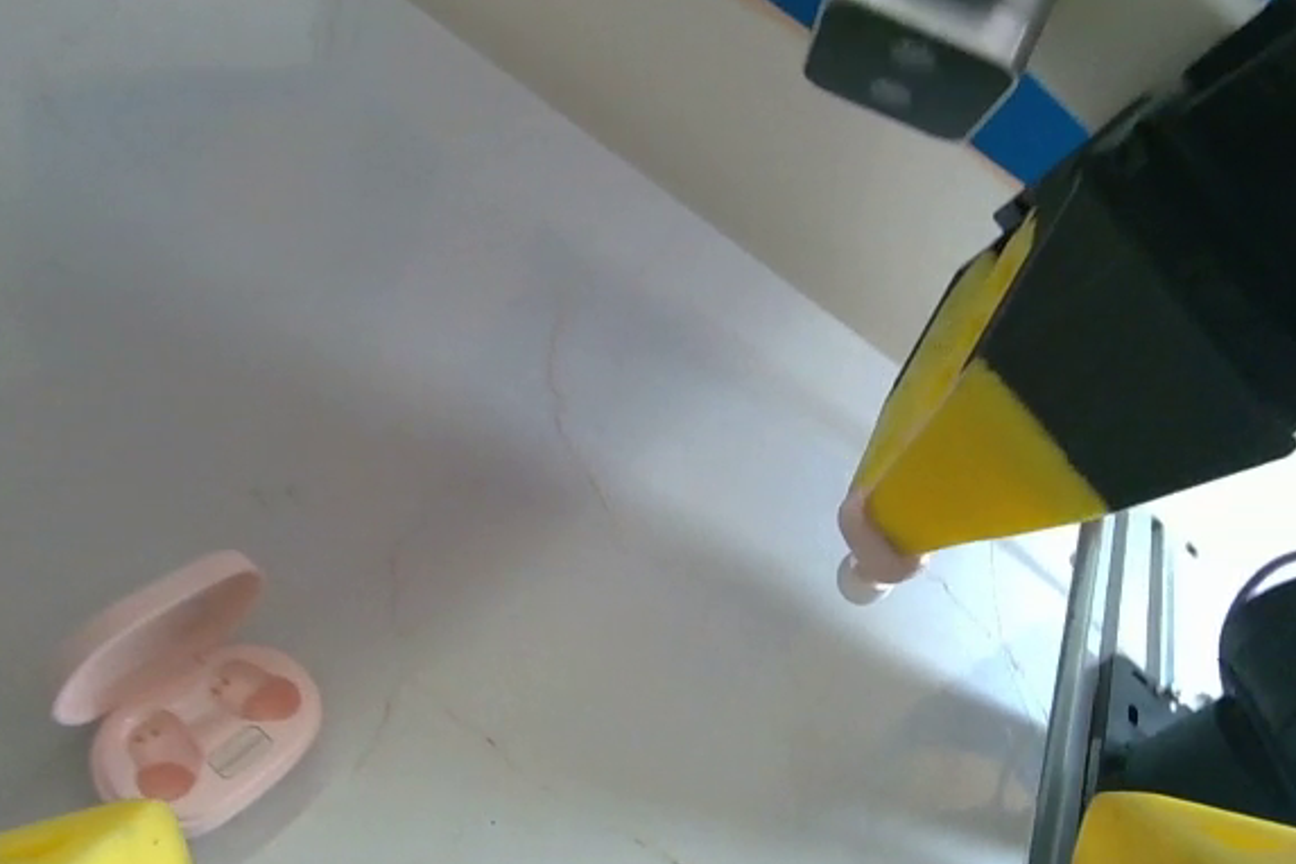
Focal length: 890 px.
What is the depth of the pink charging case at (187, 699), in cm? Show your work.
Actual size ≈ 6.0 cm
Opposite edges: (131, 598), (246, 805)
Size in pixels = √((246 - 131)² + (805 - 598)²) = 237 px
Distance from the camera = focal length · actual size / size in pixels = 890 · 6.0 / 237 = 22.5 cm
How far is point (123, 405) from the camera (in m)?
0.307
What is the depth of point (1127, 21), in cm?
16.5
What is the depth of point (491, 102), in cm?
60.7
